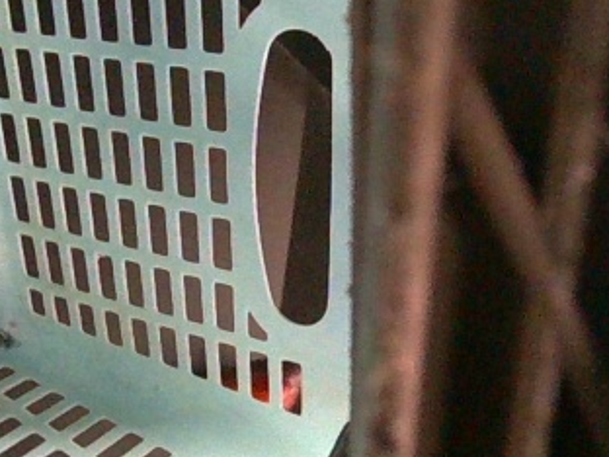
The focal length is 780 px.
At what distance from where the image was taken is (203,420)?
1.053 ft

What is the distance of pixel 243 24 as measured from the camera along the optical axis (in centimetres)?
25.7

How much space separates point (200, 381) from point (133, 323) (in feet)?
0.124

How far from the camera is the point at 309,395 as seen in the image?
0.292 m

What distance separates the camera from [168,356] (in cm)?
32.5

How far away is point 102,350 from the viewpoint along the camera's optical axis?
342 mm

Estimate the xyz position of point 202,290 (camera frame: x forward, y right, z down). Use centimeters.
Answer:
(30.5, -4.0, 2.4)

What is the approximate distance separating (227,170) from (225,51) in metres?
0.041

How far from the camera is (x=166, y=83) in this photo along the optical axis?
0.280 m

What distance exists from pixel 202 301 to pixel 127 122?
7.4 centimetres

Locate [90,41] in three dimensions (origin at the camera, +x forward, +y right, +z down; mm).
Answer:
(291, -78, -68)

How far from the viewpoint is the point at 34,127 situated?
320 millimetres

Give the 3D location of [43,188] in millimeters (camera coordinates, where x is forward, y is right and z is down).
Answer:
(328, -108, -16)

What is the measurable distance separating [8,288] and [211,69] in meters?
0.159

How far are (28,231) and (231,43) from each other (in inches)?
5.50

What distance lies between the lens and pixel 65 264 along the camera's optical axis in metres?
0.337

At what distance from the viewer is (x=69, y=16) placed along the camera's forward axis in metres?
0.292

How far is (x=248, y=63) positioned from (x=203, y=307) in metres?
0.100
